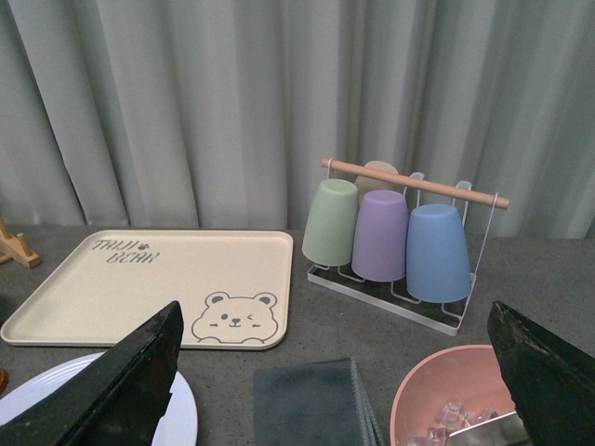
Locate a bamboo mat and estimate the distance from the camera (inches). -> not in this picture
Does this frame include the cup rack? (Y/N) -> Y
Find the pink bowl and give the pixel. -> (445, 395)
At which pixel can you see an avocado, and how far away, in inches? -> not in the image
